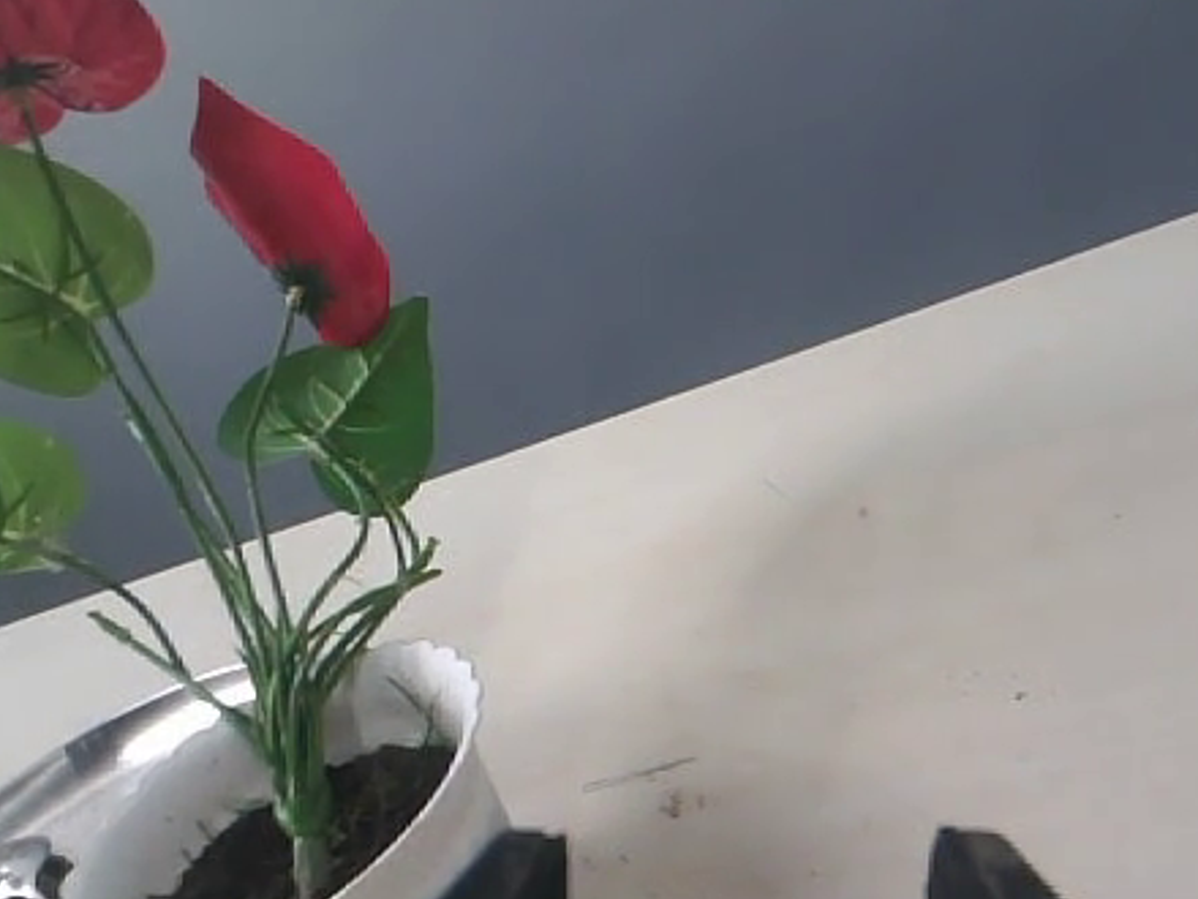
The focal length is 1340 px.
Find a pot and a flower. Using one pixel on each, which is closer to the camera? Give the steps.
Pot: pixel (412, 693), depth: about 40.4 cm
Flower: pixel (279, 189), depth: about 48.7 cm
Compare the depths: 40.4 < 48.7
Answer: pot
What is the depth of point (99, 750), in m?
0.585
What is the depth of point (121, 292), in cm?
44.3
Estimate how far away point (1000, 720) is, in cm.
40.3
